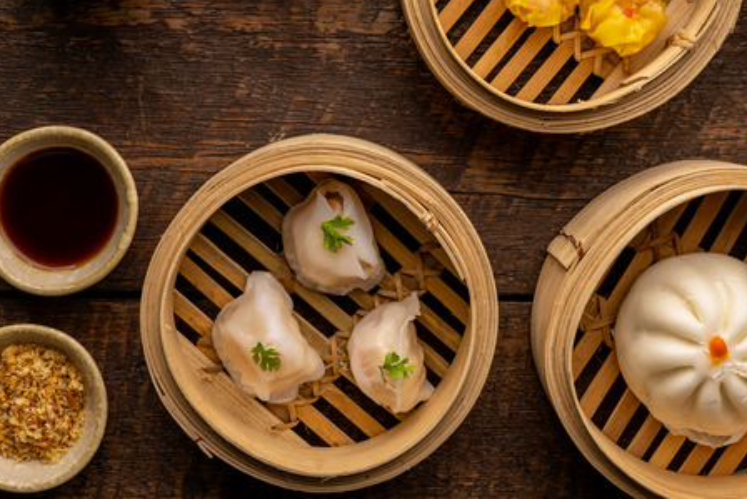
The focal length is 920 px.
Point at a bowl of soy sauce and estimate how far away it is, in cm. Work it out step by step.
Pixel: (54, 209)
Endpoints: (0, 276), (107, 142)
Size in the image = √((107 − 0)² + (276 − 142)²) = 171 px
Real size ≈ 8.3 cm
Distance = focal length × real size ÷ size in the image = 920 × 8.3 ÷ 171 = 44.7 cm
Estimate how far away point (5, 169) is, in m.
0.440
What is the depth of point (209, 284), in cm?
45.1
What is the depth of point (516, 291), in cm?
46.7
